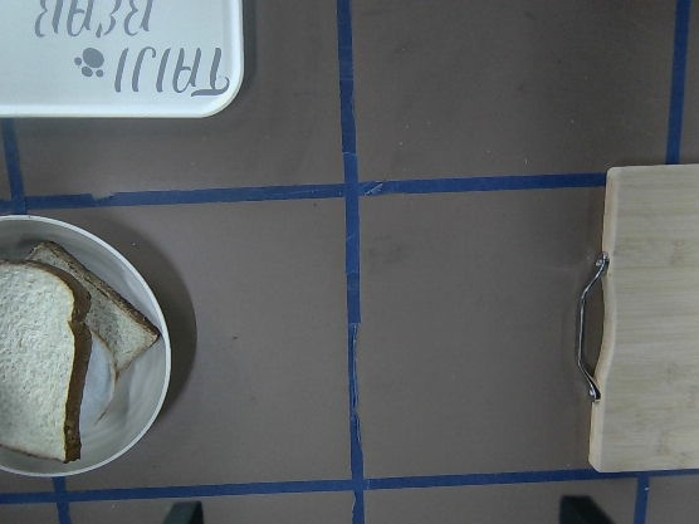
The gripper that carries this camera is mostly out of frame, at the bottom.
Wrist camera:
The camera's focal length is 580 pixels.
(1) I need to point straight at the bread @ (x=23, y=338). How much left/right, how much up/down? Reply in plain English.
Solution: You'd go 0.230 m to the left and 0.004 m up.
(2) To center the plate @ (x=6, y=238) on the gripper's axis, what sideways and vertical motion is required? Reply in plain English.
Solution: To line the gripper up with the plate @ (x=6, y=238) in its own frame, it should move 0.250 m to the left and 0.074 m up.
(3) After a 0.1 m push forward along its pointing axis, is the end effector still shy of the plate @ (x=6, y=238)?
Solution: yes
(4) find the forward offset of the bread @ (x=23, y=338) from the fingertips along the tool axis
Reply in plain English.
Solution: 0.249 m.
